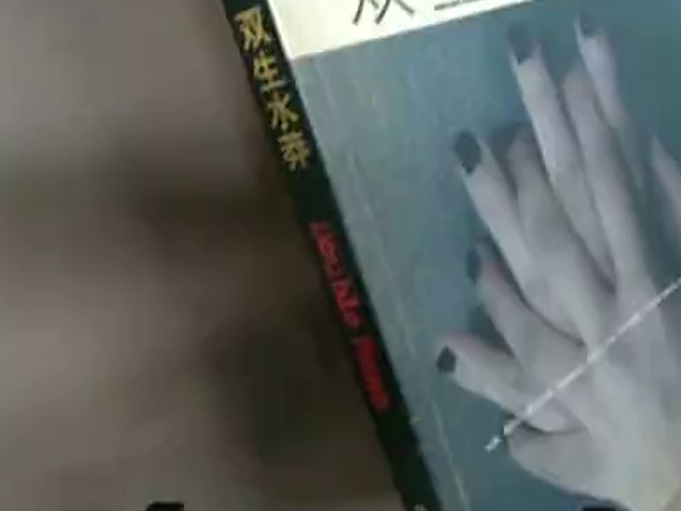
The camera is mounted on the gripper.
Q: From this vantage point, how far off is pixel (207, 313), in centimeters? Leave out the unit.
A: 16.6
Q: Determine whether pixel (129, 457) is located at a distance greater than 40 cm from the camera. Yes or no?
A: No.
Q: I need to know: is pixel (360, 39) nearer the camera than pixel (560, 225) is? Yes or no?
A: Yes.
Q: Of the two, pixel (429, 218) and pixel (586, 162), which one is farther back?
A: pixel (586, 162)
